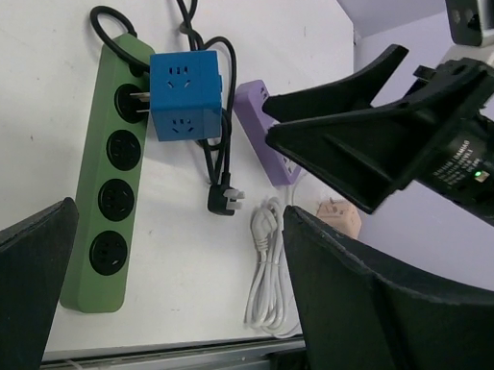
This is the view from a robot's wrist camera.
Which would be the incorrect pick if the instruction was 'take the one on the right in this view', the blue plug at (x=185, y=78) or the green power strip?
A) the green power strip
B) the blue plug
A
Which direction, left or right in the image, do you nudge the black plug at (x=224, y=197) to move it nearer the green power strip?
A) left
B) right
A
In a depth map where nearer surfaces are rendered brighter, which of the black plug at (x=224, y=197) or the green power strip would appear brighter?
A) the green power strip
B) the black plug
A
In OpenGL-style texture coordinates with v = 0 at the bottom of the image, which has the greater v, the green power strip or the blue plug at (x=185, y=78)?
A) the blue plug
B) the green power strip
A
